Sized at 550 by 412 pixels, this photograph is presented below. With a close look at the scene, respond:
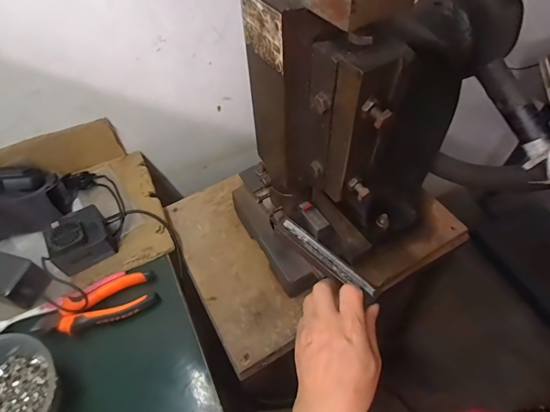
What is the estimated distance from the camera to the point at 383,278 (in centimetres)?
49.4

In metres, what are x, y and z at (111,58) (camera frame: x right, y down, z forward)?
(-0.245, -0.222, 0.509)

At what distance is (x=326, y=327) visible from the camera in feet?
1.085

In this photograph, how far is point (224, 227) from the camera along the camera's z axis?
0.549 m

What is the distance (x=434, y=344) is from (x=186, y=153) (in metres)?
0.923

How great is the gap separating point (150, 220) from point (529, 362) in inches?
44.75

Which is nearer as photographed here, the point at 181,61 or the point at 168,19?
the point at 168,19

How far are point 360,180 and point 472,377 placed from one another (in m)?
0.999

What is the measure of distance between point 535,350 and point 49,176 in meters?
1.325

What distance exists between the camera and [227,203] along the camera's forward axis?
0.584 metres

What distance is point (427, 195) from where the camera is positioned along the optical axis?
1.833 feet

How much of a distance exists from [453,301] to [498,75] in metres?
0.925

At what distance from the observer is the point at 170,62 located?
55.3 cm

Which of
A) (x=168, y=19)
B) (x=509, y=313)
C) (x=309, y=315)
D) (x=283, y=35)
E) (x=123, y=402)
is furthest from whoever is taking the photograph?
(x=509, y=313)

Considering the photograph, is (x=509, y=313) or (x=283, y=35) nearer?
(x=283, y=35)

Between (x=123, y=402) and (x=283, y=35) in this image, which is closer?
(x=283, y=35)

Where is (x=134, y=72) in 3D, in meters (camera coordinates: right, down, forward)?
(-0.225, -0.214, 0.542)

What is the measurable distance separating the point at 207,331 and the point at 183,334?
38 mm

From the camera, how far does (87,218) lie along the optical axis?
488mm

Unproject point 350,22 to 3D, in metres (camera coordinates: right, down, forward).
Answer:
(0.044, -0.107, 0.200)

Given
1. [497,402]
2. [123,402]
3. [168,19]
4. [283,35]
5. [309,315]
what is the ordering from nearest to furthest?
[283,35] < [309,315] < [123,402] < [168,19] < [497,402]

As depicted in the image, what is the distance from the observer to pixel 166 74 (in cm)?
56.6

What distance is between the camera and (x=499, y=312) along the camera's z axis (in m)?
1.094
